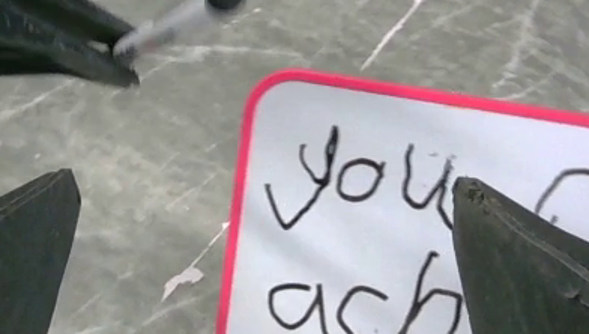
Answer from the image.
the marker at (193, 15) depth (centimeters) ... 18.4
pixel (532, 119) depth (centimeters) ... 31.5
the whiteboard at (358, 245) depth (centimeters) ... 34.3
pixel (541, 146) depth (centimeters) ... 31.7
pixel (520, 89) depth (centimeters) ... 50.9
